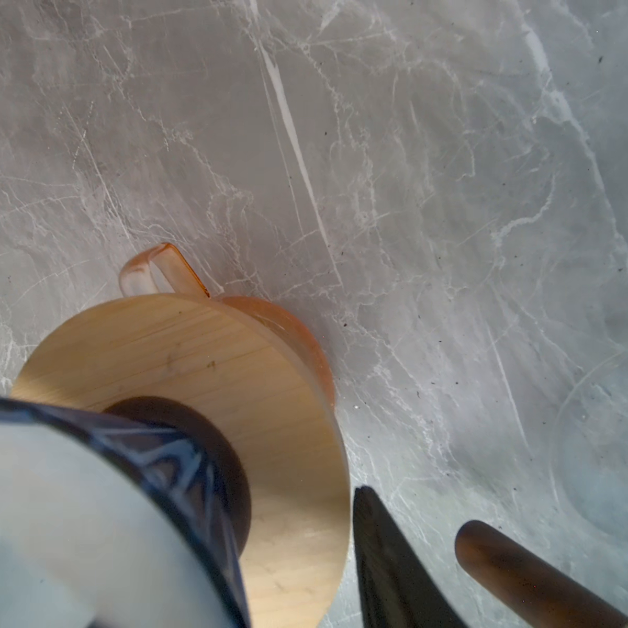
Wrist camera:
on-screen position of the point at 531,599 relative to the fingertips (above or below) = below
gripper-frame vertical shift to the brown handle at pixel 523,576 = 58 millimeters down
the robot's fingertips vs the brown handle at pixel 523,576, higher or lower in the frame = higher
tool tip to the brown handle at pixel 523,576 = 109 millimeters
